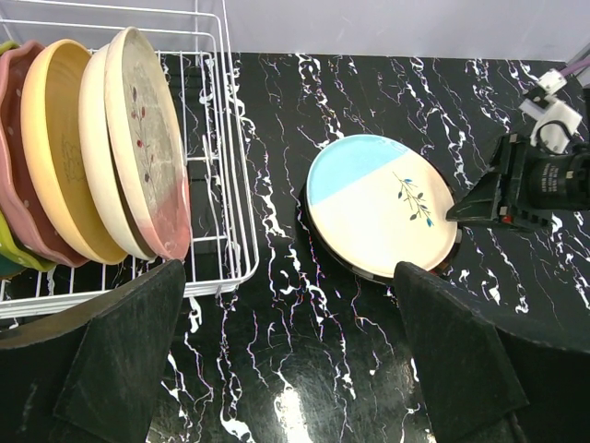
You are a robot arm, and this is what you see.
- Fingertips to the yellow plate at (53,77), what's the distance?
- 24.2 cm
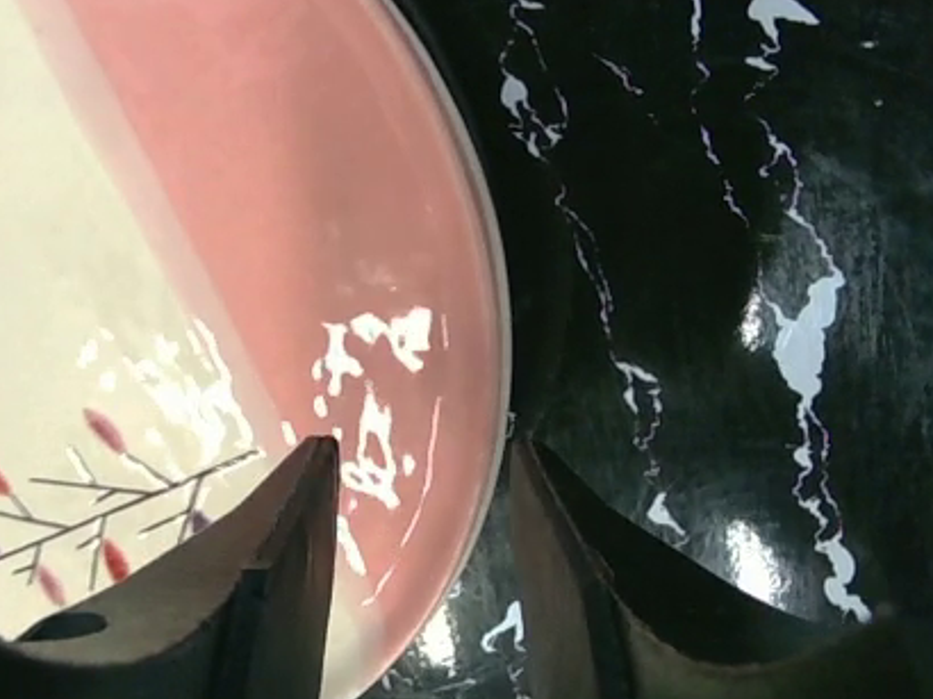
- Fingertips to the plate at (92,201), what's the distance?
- 8.7 cm
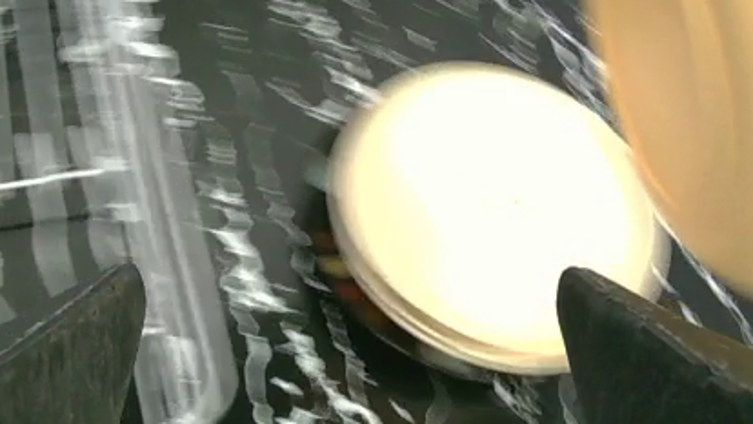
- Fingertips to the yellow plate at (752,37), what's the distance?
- 12.5 cm
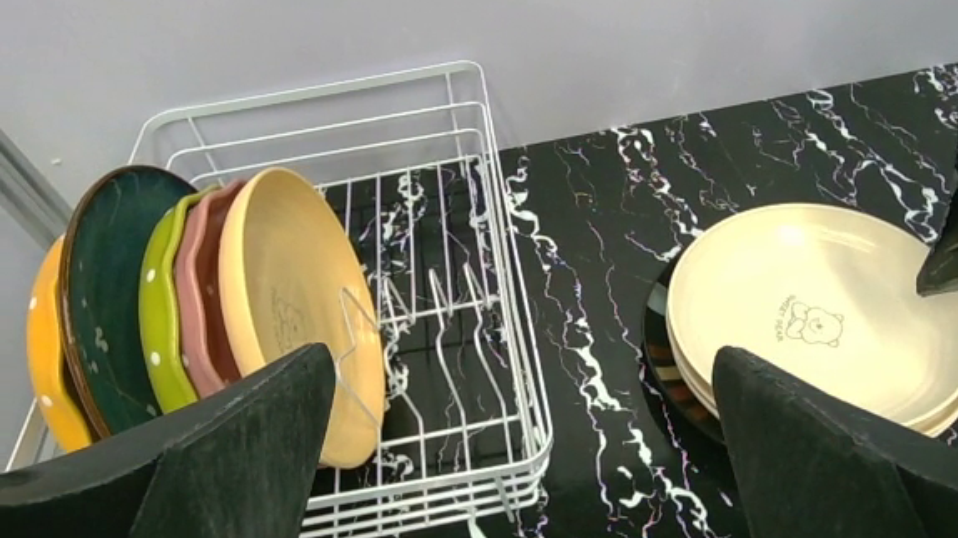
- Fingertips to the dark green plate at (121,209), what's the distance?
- 33.6 cm
